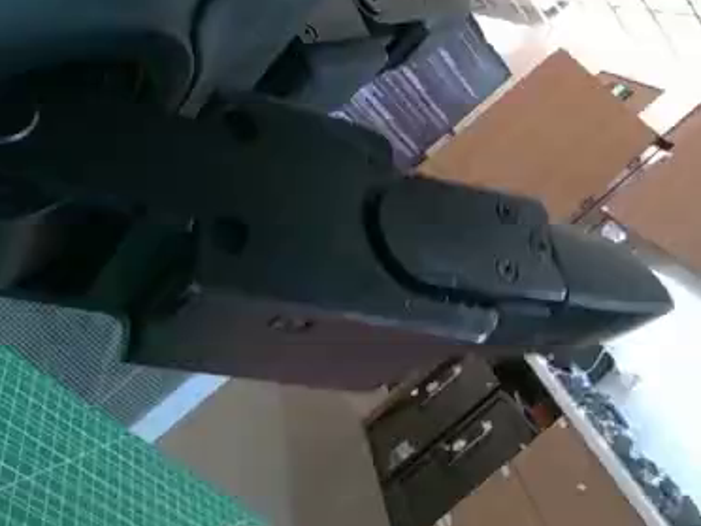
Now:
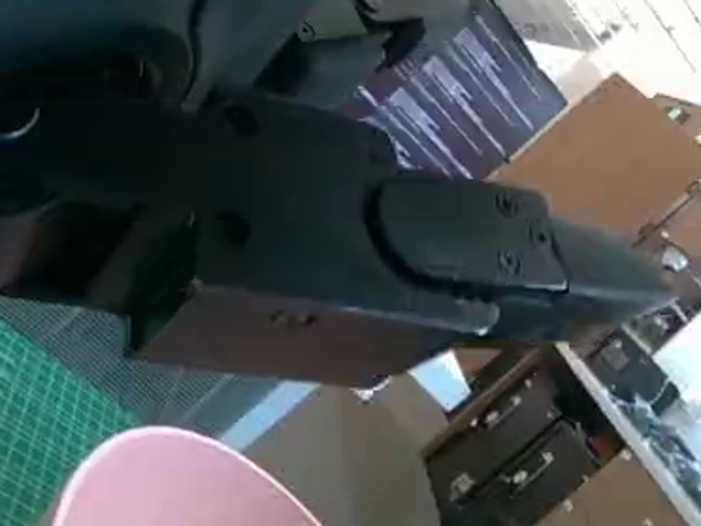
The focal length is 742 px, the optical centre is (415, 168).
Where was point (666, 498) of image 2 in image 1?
[599, 464]
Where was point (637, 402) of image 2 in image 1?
[574, 371]
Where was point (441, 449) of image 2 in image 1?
[383, 418]
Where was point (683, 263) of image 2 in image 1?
[621, 236]
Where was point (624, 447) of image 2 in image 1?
[561, 416]
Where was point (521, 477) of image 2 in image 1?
[459, 445]
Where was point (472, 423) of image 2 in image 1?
[412, 392]
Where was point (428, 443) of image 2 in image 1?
[370, 413]
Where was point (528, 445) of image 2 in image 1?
[468, 414]
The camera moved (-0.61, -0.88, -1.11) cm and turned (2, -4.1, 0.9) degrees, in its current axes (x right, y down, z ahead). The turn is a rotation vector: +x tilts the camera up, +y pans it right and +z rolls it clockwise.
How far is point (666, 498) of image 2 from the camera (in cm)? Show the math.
In image 1: (599, 464)
Lens distortion: small
Corrected for the turn = (599, 464) rotated by (-2, 4.1, -0.9) degrees = (665, 498)
Shift in x = 665 - 666 = -1 px, too small to triangulate
Depth ≈ 239.0 cm
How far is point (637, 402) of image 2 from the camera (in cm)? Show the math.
In image 1: (574, 371)
Lens distortion: small
Corrected for the turn = (574, 371) rotated by (-2, 4.1, -0.9) degrees = (636, 400)
Shift in y = 400 - 402 = -2 px, too small to triangulate
Depth ≈ 302.5 cm
